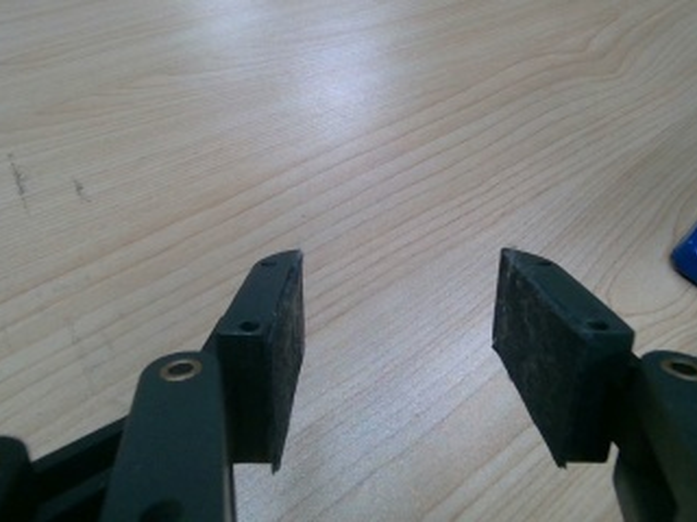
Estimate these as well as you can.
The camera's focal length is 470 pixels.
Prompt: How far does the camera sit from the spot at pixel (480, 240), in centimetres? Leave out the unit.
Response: 19.1

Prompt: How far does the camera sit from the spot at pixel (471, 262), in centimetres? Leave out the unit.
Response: 18.5

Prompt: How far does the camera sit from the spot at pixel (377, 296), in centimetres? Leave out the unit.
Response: 17.3

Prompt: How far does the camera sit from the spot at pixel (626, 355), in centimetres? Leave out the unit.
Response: 7.0

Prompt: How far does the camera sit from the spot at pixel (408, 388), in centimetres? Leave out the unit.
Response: 15.2

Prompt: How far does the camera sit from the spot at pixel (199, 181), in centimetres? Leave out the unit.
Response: 20.5

